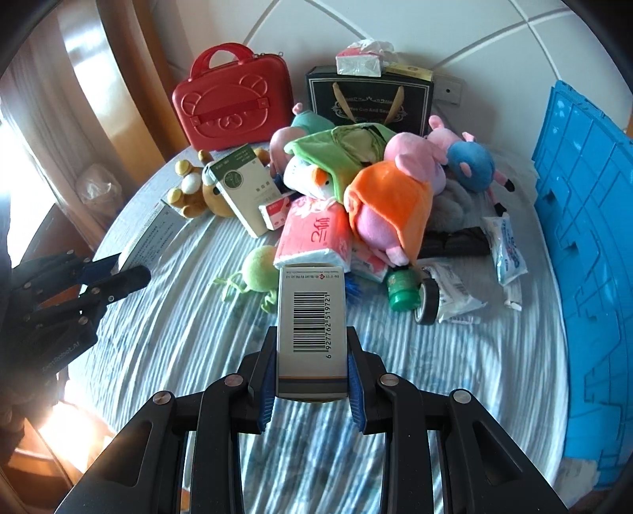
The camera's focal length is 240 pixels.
* **measured depth of the surface at x=361, y=409:** 69 mm
* **estimated depth of the surface at x=431, y=229:** 320 mm
* **depth reading for the surface at x=328, y=389:** 91 mm
* **which nearer the surface at x=372, y=279 or the surface at x=289, y=311:** the surface at x=289, y=311
